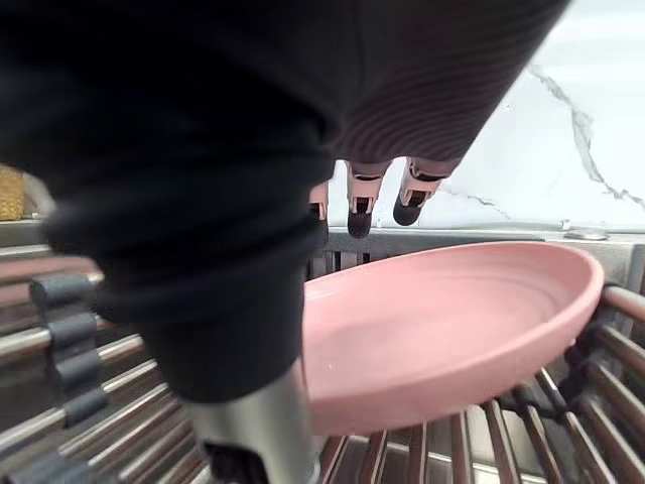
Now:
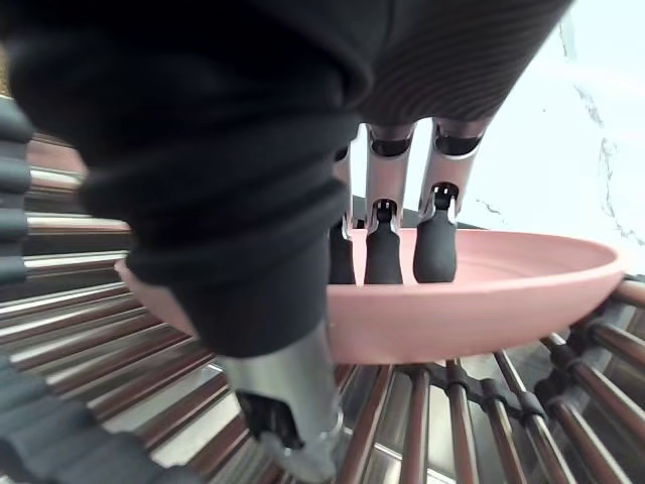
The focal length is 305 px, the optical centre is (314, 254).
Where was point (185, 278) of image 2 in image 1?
on the gripper
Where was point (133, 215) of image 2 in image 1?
on the gripper
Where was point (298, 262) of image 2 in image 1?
moved
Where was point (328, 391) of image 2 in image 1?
moved
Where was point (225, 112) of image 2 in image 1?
on the gripper
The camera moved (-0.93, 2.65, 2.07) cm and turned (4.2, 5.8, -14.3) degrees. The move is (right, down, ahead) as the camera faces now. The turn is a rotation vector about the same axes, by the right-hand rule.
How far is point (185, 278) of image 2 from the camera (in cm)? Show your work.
Same point in image 1: it moves with the camera, so can't triangulate
Depth by eye ≈ 5.0 cm
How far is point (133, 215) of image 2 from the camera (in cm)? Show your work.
Same point in image 1: it moves with the camera, so can't triangulate
Depth by eye ≈ 4.8 cm
